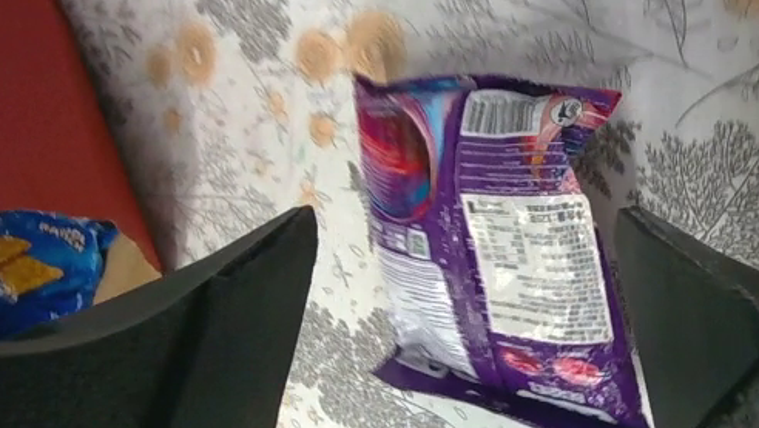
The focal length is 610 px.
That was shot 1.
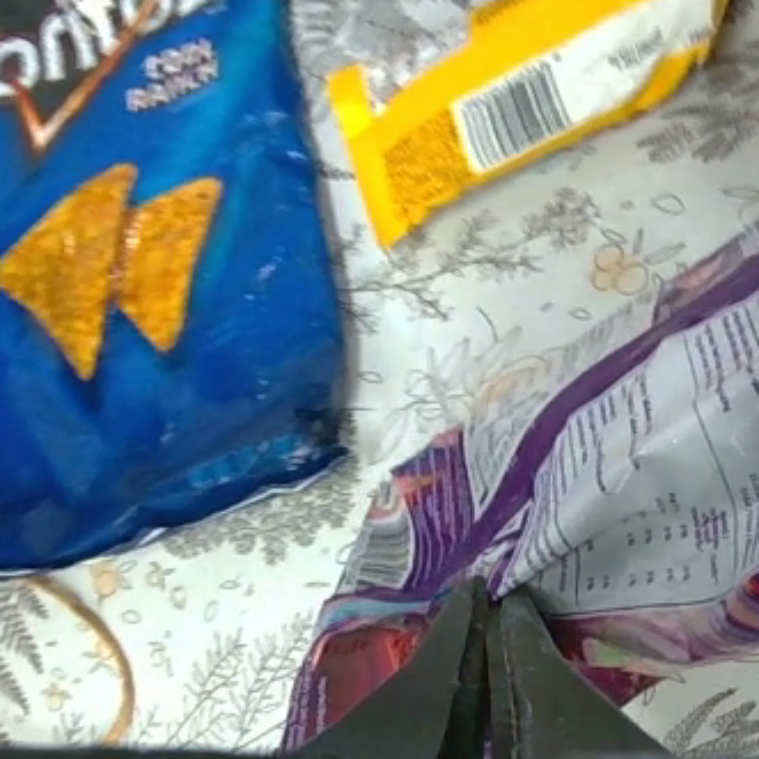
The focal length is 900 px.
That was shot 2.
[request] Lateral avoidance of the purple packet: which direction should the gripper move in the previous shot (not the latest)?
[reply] Left.
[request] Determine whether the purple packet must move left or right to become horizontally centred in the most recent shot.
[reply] Left.
